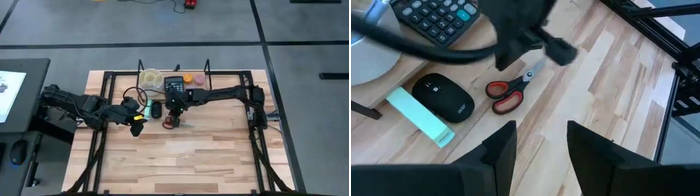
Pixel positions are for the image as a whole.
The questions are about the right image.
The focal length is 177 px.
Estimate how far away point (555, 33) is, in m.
0.500
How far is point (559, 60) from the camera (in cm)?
24.6
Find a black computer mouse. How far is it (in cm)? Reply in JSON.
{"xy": [444, 96], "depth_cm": 32.6}
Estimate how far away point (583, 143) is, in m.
0.081
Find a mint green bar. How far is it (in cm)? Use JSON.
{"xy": [420, 116], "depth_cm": 28.6}
